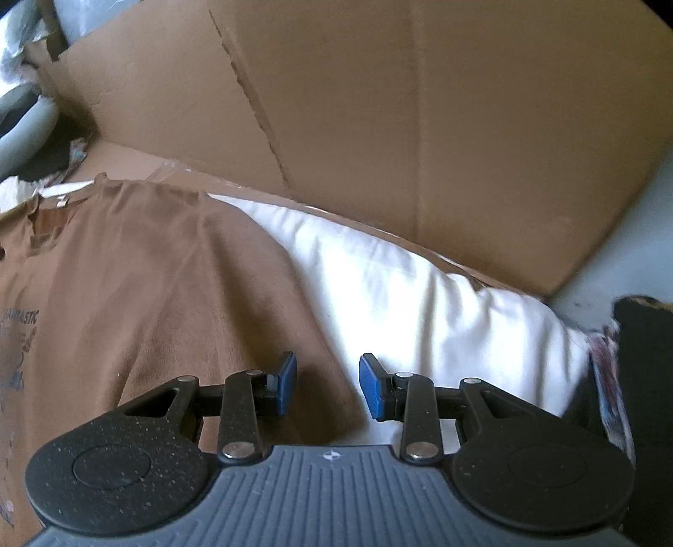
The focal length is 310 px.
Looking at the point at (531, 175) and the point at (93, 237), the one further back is the point at (93, 237).
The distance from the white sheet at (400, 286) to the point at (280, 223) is 11 cm.
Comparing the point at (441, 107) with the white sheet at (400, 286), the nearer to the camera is the point at (441, 107).
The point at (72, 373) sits 19 cm from the camera.
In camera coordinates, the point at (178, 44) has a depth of 17 cm.
